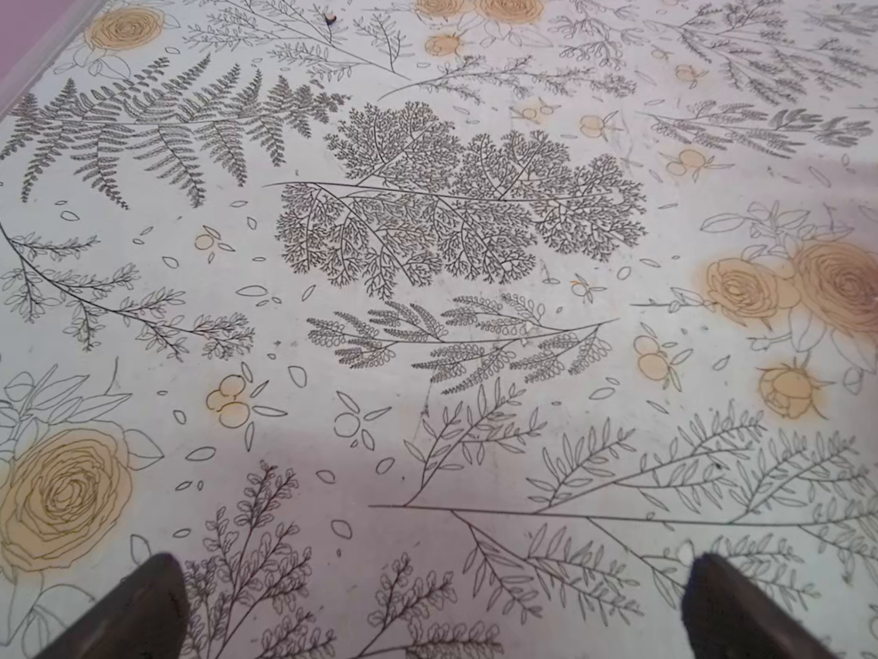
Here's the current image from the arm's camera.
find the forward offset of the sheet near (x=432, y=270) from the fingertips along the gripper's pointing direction Still 11.0 cm.
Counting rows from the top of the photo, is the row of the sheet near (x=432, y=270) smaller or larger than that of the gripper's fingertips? The row number is smaller for the sheet near (x=432, y=270).
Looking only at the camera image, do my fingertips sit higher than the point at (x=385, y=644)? Yes.
